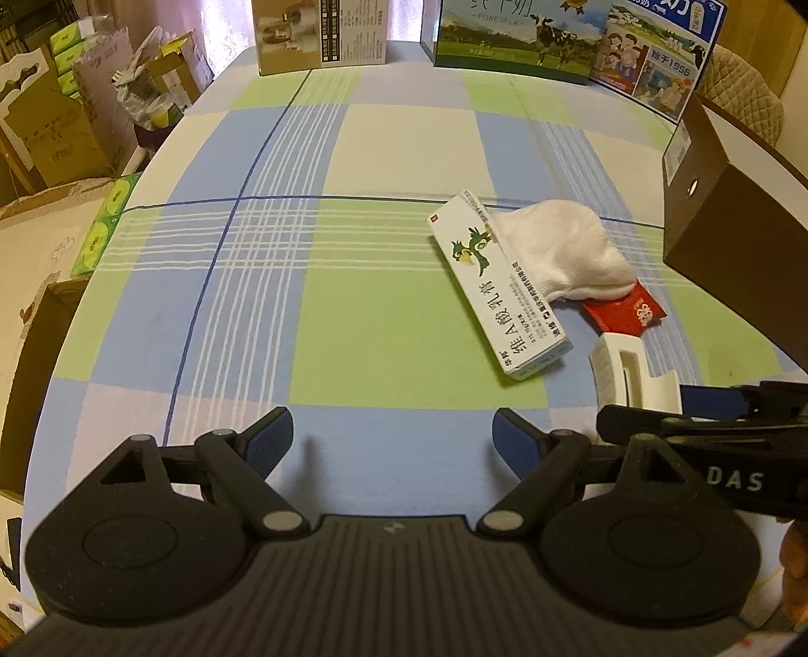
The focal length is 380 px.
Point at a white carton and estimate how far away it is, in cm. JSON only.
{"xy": [525, 336], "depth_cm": 19.4}
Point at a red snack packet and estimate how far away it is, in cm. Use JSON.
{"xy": [629, 316], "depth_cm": 22.0}
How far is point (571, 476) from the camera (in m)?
0.08
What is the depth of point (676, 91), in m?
0.42
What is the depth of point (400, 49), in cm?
50.0
